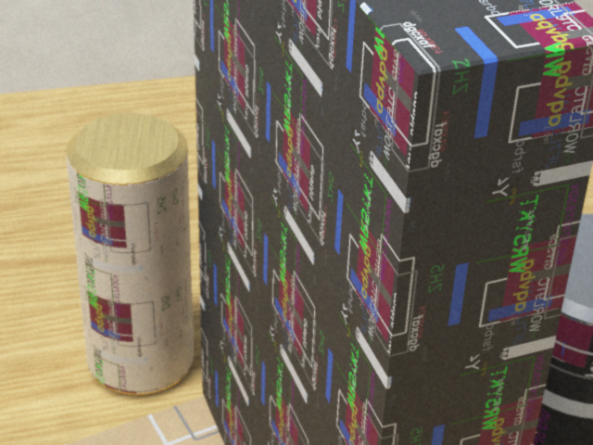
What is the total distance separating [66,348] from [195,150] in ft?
0.616

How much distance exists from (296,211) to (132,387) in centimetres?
22.7

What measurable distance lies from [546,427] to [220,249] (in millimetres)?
162

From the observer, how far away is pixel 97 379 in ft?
2.002

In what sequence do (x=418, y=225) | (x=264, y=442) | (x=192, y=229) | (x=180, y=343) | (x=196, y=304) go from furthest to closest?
(x=192, y=229) > (x=196, y=304) > (x=180, y=343) > (x=264, y=442) > (x=418, y=225)

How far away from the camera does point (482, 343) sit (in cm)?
35.9

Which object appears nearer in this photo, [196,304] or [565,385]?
[565,385]

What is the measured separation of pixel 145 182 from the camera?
1.741ft

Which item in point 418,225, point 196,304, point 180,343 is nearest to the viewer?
point 418,225

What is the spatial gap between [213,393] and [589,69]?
1.042ft

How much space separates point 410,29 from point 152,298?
0.290 m

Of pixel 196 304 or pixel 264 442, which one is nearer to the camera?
pixel 264 442

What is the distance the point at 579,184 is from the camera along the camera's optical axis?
1.097 ft

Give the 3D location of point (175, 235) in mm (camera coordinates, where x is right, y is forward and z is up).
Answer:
(-54, 559, -6)

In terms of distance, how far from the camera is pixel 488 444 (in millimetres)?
389

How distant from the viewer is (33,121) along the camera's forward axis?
0.799 metres

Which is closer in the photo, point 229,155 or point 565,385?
point 229,155

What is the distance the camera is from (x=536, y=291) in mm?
354

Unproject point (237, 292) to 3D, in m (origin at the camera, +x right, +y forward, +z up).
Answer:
(-0.024, 0.502, -0.028)

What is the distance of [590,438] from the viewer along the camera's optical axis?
538 mm

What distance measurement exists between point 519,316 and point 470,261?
0.103 feet

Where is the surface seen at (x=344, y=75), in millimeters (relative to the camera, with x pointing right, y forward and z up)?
(13, 340, 40)

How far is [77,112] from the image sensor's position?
2.656 ft
